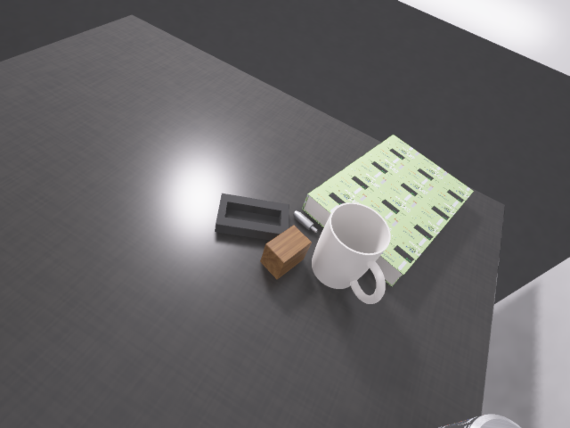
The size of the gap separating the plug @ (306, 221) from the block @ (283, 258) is 3.9 cm.
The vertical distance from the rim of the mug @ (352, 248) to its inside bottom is 9.0 cm.
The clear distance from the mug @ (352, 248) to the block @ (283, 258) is 0.8 cm.
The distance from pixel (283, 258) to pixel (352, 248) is 11.6 cm.
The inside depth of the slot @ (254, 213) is 1.5 cm.
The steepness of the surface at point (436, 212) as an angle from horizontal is 0°.
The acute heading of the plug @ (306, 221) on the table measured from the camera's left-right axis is 42°.
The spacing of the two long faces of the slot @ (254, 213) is 2.8 cm.
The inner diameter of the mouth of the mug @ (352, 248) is 7.1 cm.
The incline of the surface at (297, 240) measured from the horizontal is 0°.
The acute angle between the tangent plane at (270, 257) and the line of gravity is 0°.
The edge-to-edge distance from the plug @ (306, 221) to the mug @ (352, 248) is 2.2 cm.
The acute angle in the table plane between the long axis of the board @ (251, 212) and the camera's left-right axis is 2°.
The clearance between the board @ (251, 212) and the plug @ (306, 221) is 0.8 cm.
